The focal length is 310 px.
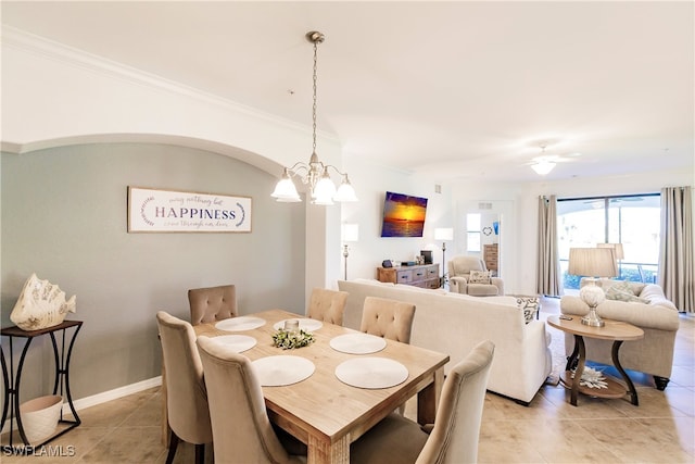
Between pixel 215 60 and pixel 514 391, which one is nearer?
pixel 215 60

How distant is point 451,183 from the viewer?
295 inches

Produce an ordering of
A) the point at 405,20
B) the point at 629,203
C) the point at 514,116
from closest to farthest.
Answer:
1. the point at 405,20
2. the point at 514,116
3. the point at 629,203

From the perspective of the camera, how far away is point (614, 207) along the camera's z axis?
21.6 feet

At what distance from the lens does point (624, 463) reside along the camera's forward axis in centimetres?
199

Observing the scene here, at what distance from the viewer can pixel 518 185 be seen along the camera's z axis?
746 cm

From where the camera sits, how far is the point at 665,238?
5.76 m

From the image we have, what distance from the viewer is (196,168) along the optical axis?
3.20m

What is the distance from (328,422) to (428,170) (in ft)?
18.1

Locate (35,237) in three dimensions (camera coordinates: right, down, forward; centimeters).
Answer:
(-235, 4, 233)

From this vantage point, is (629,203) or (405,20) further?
(629,203)

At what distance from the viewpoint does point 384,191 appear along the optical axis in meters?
5.65

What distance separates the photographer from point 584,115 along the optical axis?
3182 millimetres

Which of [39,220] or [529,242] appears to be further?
[529,242]

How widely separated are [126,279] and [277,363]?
1937 mm

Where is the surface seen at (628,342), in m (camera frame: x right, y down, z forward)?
(2.79, 1.10, 3.08)

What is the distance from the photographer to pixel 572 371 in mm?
3109

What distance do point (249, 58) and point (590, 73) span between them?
2.54 metres

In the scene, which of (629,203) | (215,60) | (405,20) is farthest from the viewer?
(629,203)

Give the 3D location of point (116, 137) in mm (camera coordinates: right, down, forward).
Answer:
(-1888, -773, 2535)

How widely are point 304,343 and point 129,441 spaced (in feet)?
4.82

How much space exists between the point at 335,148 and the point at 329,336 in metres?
2.57

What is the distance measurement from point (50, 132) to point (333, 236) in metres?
2.78
